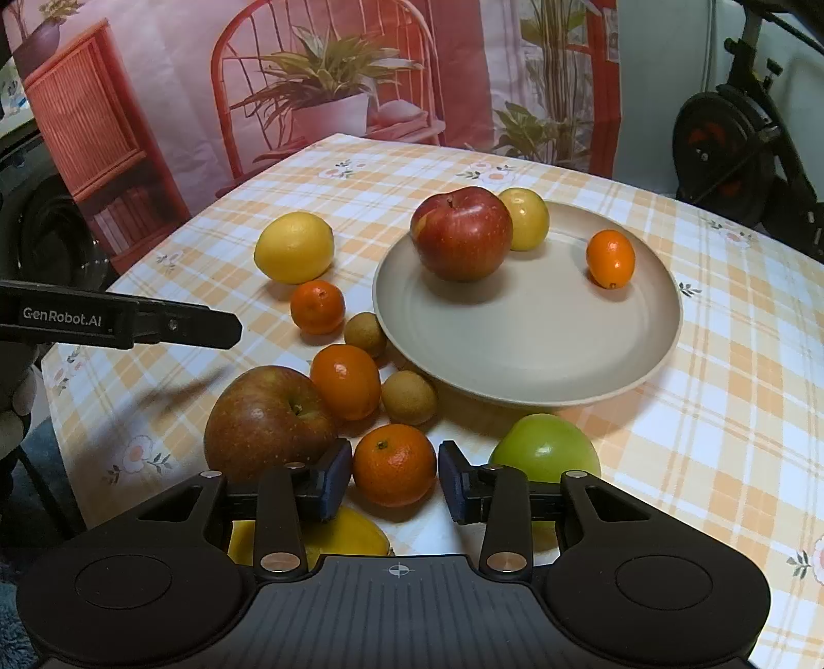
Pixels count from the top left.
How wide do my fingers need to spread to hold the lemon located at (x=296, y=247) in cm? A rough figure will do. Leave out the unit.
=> 6
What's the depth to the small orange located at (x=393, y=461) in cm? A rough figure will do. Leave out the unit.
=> 14
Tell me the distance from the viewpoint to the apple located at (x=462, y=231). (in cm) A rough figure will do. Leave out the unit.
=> 22
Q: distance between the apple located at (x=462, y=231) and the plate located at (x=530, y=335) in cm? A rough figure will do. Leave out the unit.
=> 7
